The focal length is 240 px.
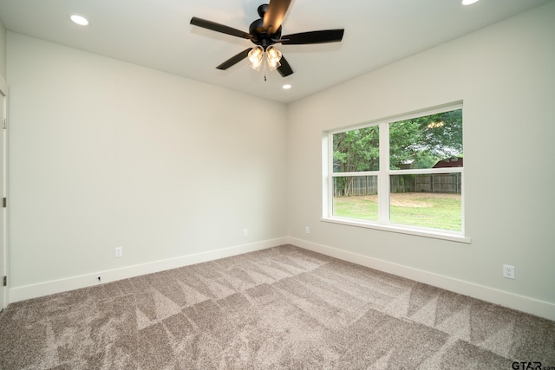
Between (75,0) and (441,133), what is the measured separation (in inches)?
153

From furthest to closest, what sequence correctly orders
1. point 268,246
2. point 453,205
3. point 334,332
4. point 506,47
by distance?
point 268,246 → point 453,205 → point 506,47 → point 334,332

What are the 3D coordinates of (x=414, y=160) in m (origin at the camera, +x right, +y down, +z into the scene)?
(1.78, -0.32, 3.13)

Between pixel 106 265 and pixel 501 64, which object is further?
pixel 106 265

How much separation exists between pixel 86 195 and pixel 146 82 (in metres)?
1.60

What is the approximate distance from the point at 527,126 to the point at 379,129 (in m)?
1.52

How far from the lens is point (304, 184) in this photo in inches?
173

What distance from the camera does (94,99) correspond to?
2852mm

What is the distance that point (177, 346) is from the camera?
1.76 metres

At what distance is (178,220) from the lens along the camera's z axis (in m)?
3.45

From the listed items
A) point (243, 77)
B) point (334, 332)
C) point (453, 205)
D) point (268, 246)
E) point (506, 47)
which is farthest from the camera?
point (268, 246)

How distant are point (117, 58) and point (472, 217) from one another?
4.47 metres

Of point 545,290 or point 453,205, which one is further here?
point 453,205

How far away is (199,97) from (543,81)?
3.85 meters

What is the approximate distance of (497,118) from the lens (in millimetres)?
2359

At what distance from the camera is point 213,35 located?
2.53m

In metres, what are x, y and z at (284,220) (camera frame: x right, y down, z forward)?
(0.14, 0.69, 4.70)

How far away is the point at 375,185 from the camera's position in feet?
11.6

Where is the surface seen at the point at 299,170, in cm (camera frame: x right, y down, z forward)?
(41, -28, 450)

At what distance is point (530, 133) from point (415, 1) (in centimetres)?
157

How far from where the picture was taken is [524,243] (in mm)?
2227

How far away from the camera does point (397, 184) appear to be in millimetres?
3307
